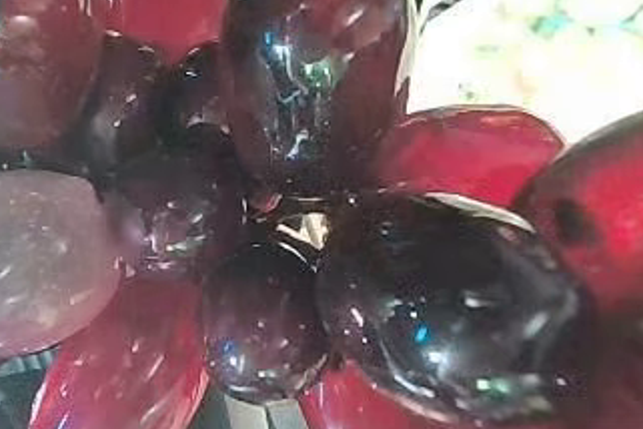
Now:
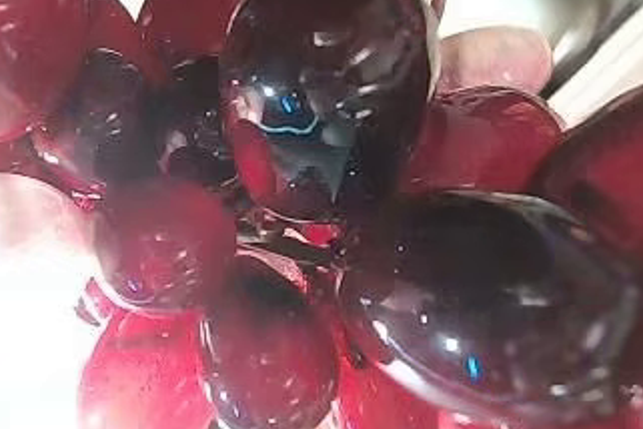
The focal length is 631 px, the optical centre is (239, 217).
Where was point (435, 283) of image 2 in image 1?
moved
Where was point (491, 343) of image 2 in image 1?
moved
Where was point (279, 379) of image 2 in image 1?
moved
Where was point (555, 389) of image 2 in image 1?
moved
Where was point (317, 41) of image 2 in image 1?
moved
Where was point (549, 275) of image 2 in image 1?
on the gripper
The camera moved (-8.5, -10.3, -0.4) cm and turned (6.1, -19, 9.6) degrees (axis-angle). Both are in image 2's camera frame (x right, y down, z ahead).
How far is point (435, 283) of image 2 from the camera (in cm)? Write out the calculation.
Match in image 1: it moved, so can't triangulate
Estimated depth ≈ 6.5 cm
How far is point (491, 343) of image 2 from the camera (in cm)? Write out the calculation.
Match in image 1: it moved, so can't triangulate
Estimated depth ≈ 6.1 cm
